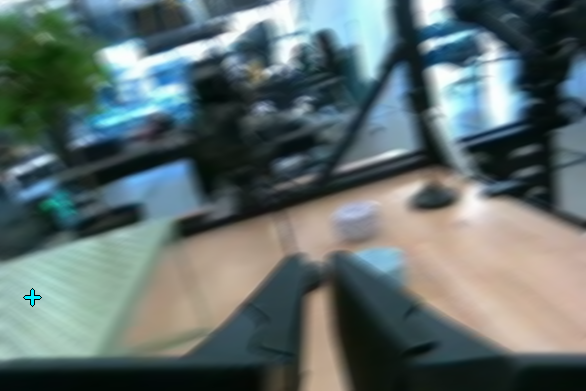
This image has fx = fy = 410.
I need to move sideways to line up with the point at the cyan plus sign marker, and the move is 0.203 m left.
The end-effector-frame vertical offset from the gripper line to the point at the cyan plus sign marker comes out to 0.132 m down.
